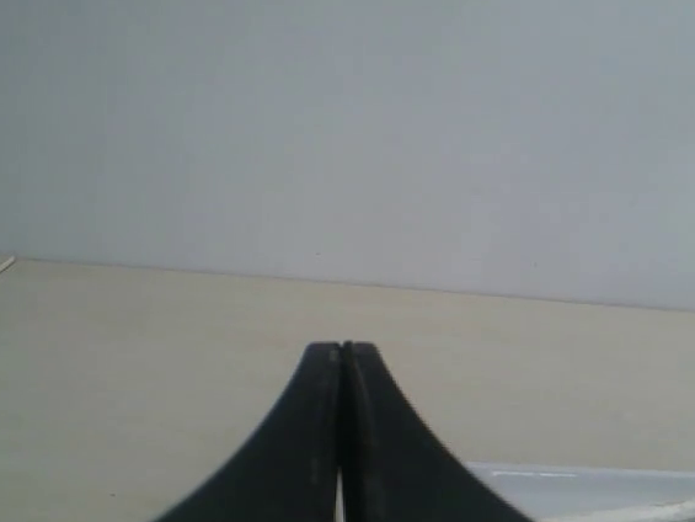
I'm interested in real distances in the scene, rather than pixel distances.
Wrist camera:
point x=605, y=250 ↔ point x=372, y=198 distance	10.5 inches.
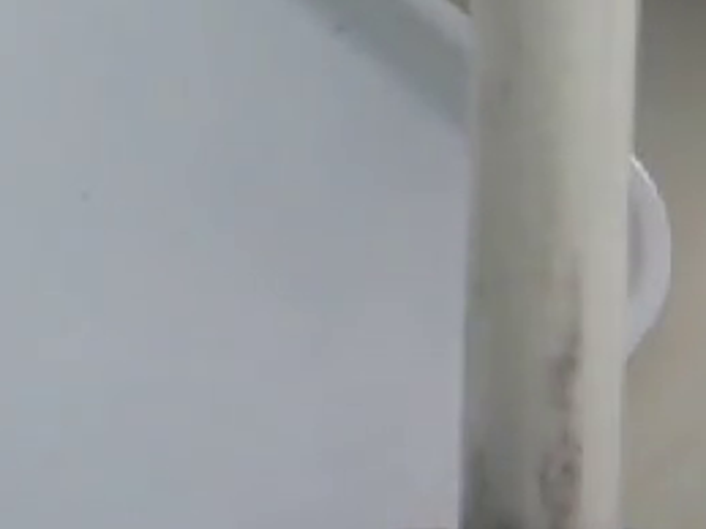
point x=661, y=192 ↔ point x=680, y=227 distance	0.3 inches.
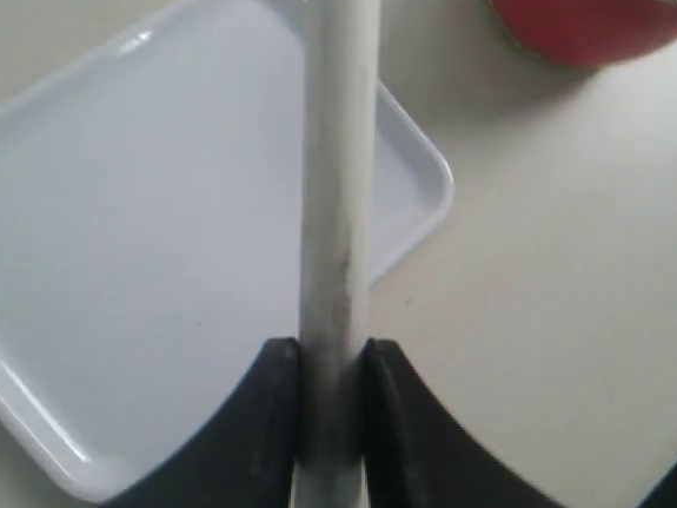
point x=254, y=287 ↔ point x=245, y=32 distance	5.8 inches.
